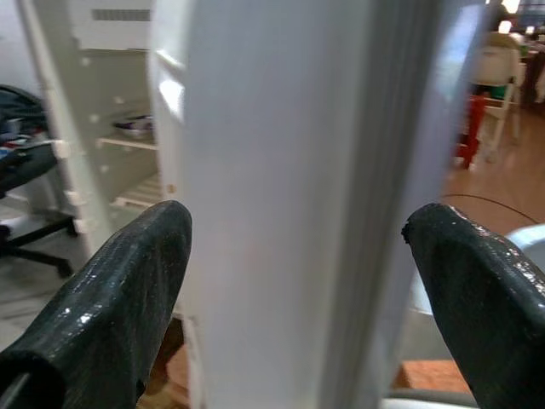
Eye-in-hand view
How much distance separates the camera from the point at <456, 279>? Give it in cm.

7.6 cm

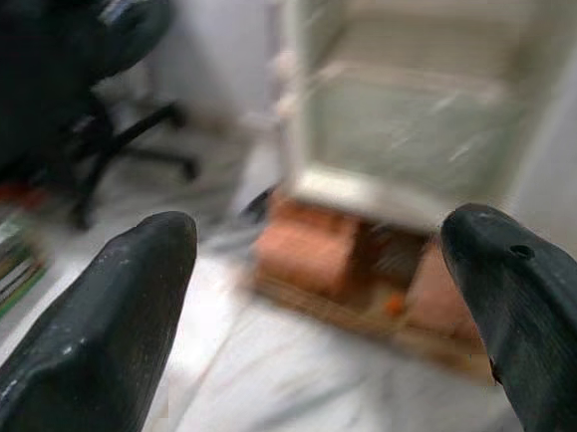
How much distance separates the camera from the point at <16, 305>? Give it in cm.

97.6 cm

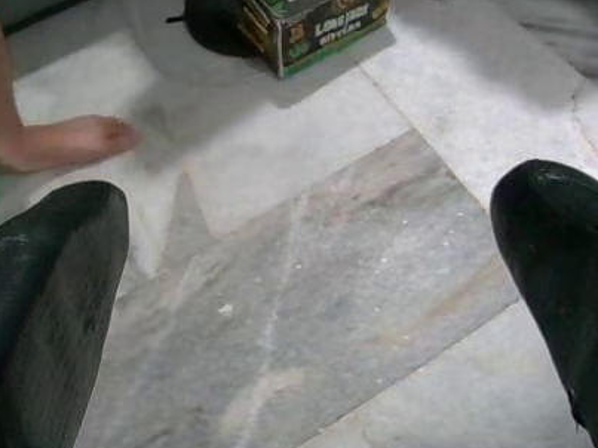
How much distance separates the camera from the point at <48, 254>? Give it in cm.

7.1 cm

